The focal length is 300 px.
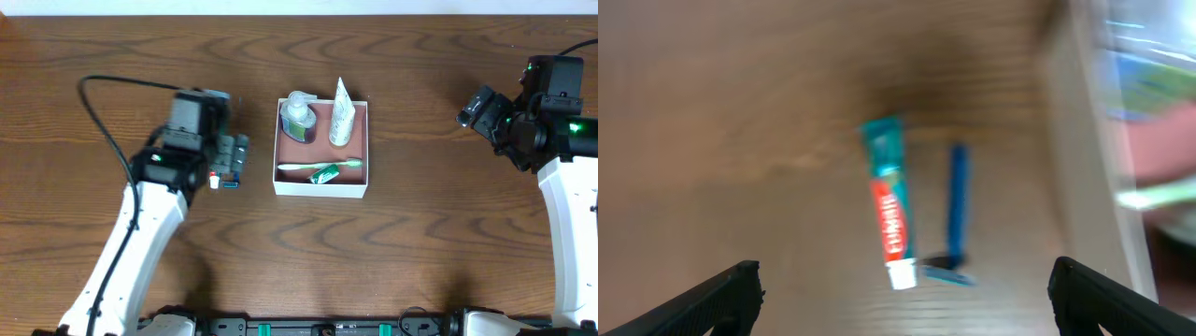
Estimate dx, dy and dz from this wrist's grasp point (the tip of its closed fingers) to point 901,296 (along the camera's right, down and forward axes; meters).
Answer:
(0.003, 0.075, 0.161)

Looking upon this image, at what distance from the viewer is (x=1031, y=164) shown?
25.4cm

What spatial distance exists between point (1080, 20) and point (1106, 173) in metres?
0.134

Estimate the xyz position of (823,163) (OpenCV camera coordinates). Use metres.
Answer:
(-0.070, -0.004, 0.279)

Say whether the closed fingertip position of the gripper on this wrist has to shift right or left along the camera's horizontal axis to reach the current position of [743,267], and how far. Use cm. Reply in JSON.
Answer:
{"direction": "left", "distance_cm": 4.4}

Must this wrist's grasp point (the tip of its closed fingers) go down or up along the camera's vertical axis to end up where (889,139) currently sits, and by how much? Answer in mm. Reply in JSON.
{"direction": "up", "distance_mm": 59}

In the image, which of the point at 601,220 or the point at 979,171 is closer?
the point at 979,171

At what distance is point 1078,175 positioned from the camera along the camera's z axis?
0.812 feet

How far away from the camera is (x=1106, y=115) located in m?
0.250

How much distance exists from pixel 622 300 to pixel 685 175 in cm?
13.4

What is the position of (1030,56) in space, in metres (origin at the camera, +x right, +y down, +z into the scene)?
(0.116, -0.098, 0.264)

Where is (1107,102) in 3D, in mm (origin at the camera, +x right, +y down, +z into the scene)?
(174, -56, 251)

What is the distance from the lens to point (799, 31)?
0.980ft

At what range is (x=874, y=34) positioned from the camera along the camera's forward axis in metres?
0.287

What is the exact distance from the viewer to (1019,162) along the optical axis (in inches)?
10.07

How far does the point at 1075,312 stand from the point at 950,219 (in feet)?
0.576

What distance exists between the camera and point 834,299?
10.38 inches

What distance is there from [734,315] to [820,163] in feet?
0.671

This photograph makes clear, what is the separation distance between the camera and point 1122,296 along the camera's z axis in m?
0.068

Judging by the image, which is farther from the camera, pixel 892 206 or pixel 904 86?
pixel 904 86

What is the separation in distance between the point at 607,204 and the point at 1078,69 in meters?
0.470

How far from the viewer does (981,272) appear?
25.0 cm

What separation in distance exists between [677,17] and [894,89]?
254 mm

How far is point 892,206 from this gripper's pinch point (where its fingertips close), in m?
0.151
